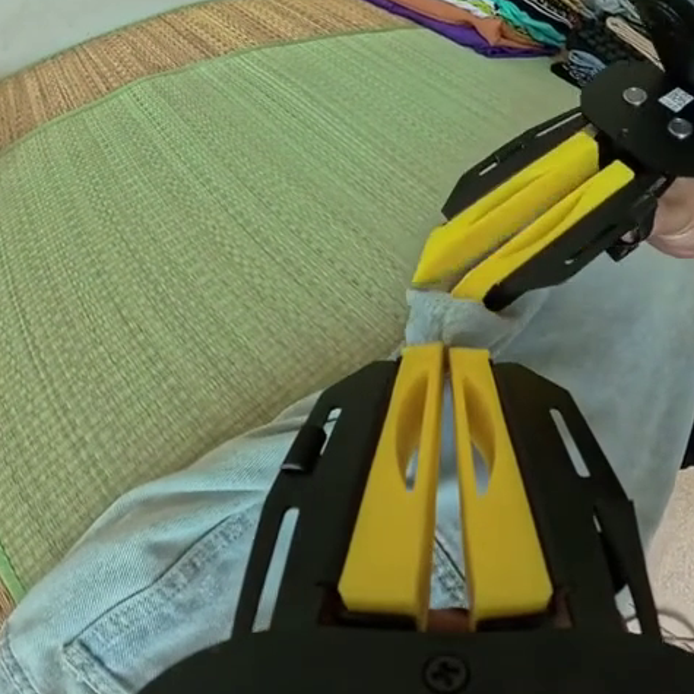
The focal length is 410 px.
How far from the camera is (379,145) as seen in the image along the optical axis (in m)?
0.543

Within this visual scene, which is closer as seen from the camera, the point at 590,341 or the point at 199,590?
the point at 199,590

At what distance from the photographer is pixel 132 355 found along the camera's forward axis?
343 mm

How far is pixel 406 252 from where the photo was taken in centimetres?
44.1

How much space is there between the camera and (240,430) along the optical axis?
321 millimetres

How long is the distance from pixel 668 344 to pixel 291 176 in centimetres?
49.4

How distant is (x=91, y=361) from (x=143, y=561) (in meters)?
0.196

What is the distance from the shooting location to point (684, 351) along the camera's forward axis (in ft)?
1.206

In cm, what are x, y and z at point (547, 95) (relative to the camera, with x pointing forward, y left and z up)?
(75.7, -41.9, 58.2)

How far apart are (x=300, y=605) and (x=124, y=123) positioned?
66.5 centimetres

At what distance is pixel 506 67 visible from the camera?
2.629ft

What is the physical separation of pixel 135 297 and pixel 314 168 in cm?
26.6

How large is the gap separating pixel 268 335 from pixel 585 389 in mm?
296

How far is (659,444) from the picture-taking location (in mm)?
307

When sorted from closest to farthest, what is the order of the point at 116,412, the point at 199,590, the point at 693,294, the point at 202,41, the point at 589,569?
the point at 589,569
the point at 199,590
the point at 116,412
the point at 693,294
the point at 202,41

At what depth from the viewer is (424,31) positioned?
2.759 ft

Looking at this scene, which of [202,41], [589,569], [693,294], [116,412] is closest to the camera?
[589,569]

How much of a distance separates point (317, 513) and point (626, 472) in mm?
340

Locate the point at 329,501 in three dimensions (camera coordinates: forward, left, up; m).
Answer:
(0.079, 0.004, -0.030)

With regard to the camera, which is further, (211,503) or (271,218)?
(271,218)

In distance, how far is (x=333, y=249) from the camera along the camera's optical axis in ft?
1.413

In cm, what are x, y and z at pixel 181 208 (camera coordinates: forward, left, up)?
(43.9, 18.9, 15.2)

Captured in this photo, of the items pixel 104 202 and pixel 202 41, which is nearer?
pixel 104 202
